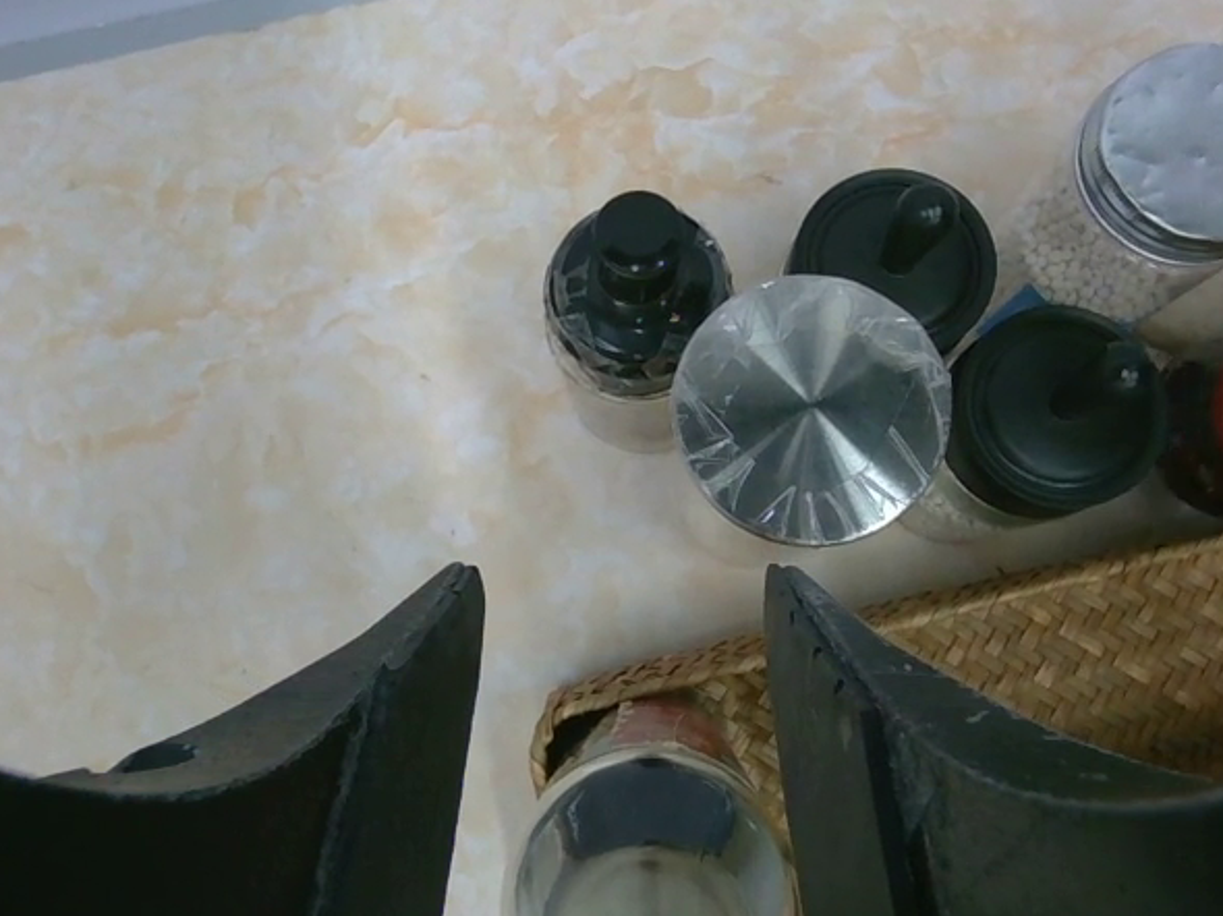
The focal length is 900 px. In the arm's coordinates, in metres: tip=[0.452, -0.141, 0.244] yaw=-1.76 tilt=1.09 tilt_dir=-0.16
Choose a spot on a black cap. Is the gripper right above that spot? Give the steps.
Black cap: pixel (894, 233)
Where the gripper would land: (647, 641)
Error right in the image ≈ 0.072 m
Error up in the image ≈ 0.106 m
Image right, in the arm's axes = (cos(yaw), sin(yaw)) = (cos(-1.76), sin(-1.76)) = (-0.188, -0.982)
Image up, in the arm's axes = (-sin(yaw), cos(yaw)) = (0.982, -0.188)
Move = error right × image right + error up × image up = 0.072 × (-0.188, -0.982) + 0.106 × (0.982, -0.188) = (0.091, -0.091) m
Goal = tip + move = (0.452, -0.141) + (0.091, -0.091) = (0.543, -0.232) m
Length of the move = √(0.091² + (-0.091)²) = 0.129 m
Lined up (within 0.02 m)? 0.129 ≥ 0.02, so no
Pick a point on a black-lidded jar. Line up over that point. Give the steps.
Black-lidded jar: pixel (639, 280)
Where the gripper would land: (647, 641)
Error right in the image ≈ 0.000 m
Error up in the image ≈ 0.094 m
Image right, in the arm's axes = (cos(yaw), sin(yaw)) = (cos(-1.76), sin(-1.76)) = (-0.188, -0.982)
Image up, in the arm's axes = (-sin(yaw), cos(yaw)) = (0.982, -0.188)
Move = error right × image right + error up × image up = 0.000 × (-0.188, -0.982) + 0.094 × (0.982, -0.188) = (0.092, -0.018) m
Goal = tip + move = (0.452, -0.141) + (0.092, -0.018) = (0.544, -0.159) m
Length of the move = √(0.092² + (-0.018)²) = 0.094 m
Lined up before moving (within 0.02 m)? 0.094 ≥ 0.02, so no
